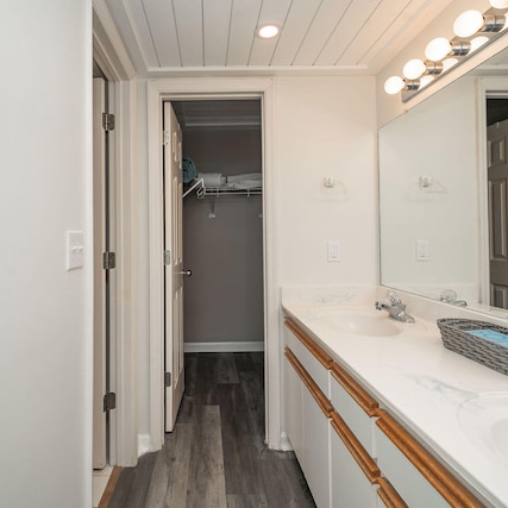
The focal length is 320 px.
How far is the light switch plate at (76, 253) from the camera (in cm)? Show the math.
Edges: (75, 230), (75, 269)
Real size ≈ 11.8 cm
Apparent size = 269 - 230 = 39 px
Distance = focal length × real size / apparent size = 320 × 11.8 / 39 = 96.8 cm
